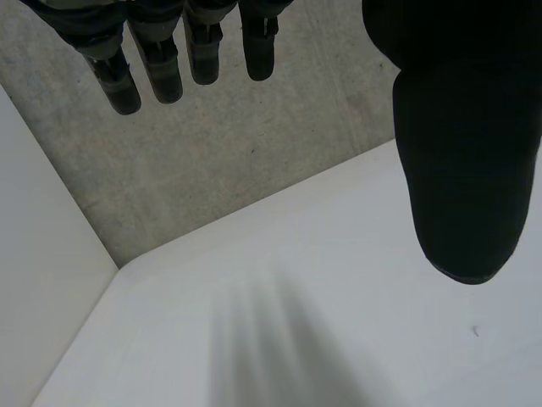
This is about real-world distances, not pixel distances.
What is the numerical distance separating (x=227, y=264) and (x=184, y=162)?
275mm

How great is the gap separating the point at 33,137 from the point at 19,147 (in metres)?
0.060

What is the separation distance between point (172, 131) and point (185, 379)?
47.8 centimetres

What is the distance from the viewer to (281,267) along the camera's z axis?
0.407 metres

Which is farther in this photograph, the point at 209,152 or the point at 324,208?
the point at 209,152

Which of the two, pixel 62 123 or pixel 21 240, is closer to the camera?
pixel 21 240

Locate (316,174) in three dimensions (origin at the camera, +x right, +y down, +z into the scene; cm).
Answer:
(9.4, -6.8, 70.7)

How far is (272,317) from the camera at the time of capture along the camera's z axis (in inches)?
12.68

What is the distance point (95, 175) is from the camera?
2.110ft

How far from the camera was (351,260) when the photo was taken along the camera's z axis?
1.172 feet

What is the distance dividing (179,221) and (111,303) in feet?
0.710

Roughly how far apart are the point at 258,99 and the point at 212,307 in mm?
423

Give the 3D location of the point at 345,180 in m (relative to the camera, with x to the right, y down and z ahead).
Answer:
(0.133, -0.047, 0.605)

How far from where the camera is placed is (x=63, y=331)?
44.9 cm

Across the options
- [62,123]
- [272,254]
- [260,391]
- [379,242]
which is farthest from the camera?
[62,123]

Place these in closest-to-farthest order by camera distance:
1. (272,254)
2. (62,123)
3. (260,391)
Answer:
1. (260,391)
2. (272,254)
3. (62,123)

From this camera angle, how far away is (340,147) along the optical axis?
70.2cm

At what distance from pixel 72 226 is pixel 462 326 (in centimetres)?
60.7

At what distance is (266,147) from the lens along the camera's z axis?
678 mm

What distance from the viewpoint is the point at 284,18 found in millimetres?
620

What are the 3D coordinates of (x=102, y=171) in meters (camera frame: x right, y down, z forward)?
(-0.330, -0.067, 0.643)

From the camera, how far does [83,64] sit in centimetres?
59.0

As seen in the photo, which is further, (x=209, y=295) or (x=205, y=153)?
(x=205, y=153)
